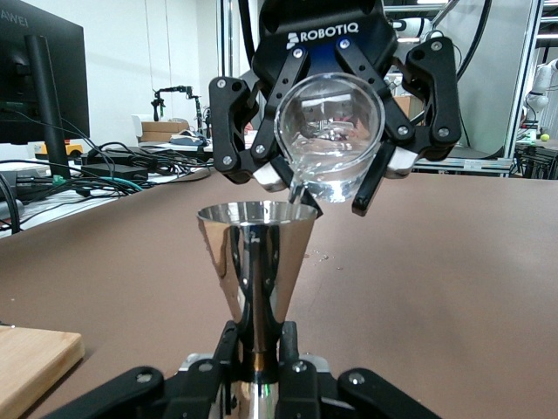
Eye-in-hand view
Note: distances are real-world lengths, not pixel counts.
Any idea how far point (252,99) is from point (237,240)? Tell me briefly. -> I get 0.165 m.
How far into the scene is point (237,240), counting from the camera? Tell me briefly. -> Somewhere near 0.112 m.
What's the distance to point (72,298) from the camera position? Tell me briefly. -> Around 0.324 m.
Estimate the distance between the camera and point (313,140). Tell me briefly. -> Somewhere near 0.204 m.
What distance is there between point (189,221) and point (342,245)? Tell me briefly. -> It's about 0.263 m.
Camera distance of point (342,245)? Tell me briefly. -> I'd say 0.471 m.
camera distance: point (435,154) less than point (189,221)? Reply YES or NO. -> YES
